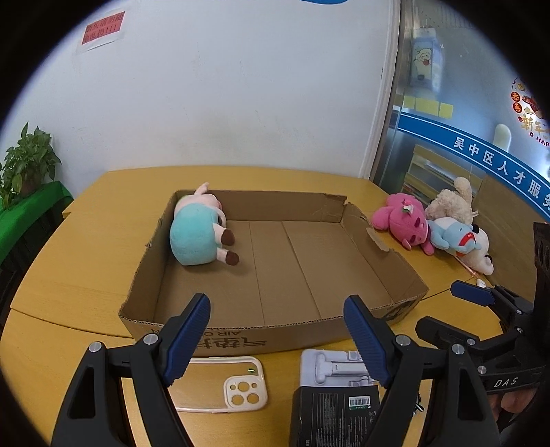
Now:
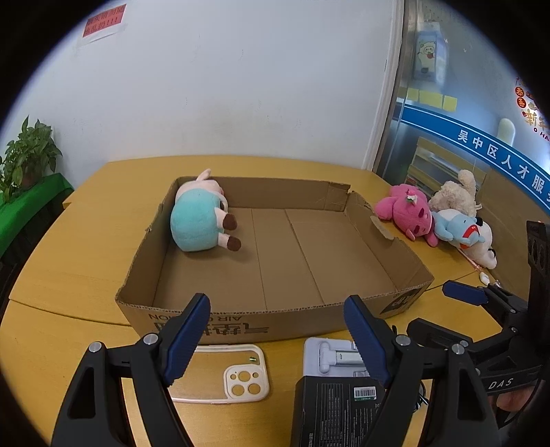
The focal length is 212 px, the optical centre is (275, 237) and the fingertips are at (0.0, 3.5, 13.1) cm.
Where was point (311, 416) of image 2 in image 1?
[308, 424]
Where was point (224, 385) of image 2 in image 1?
[224, 395]
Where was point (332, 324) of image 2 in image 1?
[328, 336]
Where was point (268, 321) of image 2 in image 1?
[266, 335]
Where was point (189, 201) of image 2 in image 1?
[188, 217]
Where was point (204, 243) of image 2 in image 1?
[203, 258]
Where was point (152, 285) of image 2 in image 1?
[153, 299]
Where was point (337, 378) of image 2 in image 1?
[332, 388]
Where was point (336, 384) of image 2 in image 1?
[331, 394]
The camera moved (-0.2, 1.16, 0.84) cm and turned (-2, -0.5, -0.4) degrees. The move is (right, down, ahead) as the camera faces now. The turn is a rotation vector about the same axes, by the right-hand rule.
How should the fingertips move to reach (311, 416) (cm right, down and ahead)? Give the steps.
In image 1: (308, 424)
Lens distortion: too large to triangulate
Estimated depth: about 14.5 cm
Right of the camera: about 3.4 cm
Down from the camera: about 17.0 cm
From the fingertips = (right, down, depth) - fingertips = (3.4, 17.0, 14.5) - (0.0, 3.5, 13.1) = (3.4, 13.5, 1.4) cm
Between the fingers? no
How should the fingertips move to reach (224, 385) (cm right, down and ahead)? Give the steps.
In image 1: (224, 395)
Lens distortion: too large to triangulate
Estimated depth: about 19.2 cm
Right of the camera: about -5.8 cm
Down from the camera: about 16.8 cm
From the fingertips = (right, down, depth) - fingertips = (-5.8, 16.8, 19.2) - (0.0, 3.5, 13.1) = (-5.8, 13.3, 6.1) cm
Between the fingers? no
